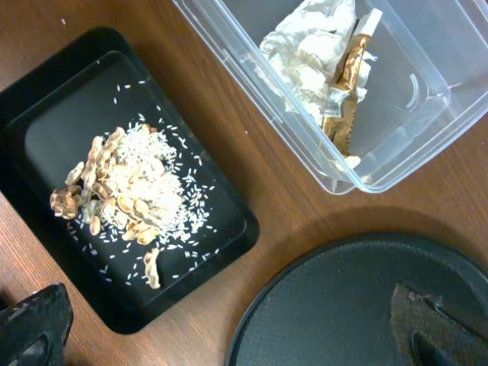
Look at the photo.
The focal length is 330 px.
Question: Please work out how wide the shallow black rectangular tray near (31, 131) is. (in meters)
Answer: That'd be about 0.191 meters.

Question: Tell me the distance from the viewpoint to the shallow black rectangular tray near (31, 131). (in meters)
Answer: 0.358 meters or so.

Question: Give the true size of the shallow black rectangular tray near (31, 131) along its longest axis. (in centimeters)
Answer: About 28.1 centimeters, I think.

